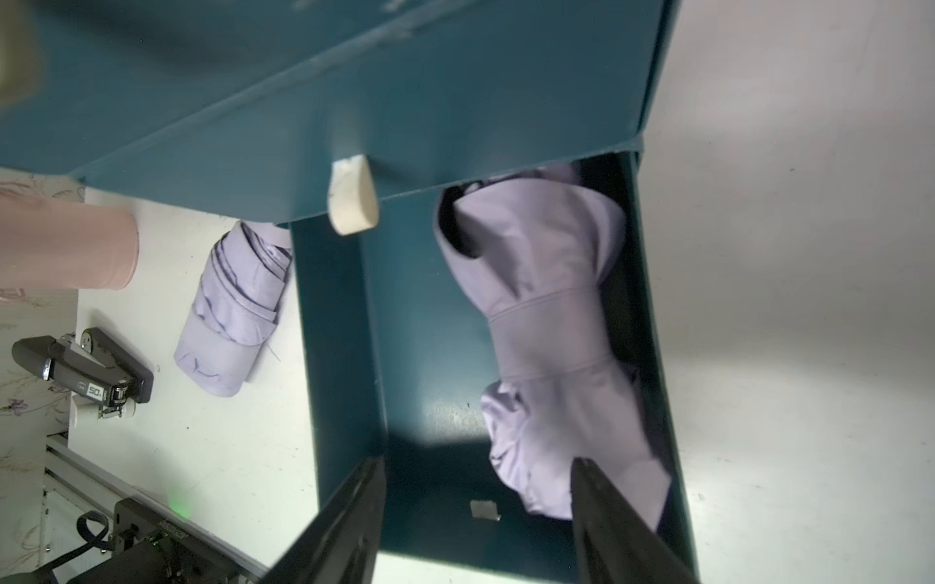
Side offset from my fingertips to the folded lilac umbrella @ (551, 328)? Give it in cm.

3.2 cm right

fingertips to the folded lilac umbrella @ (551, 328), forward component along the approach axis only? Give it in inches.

approximately 2.0 in

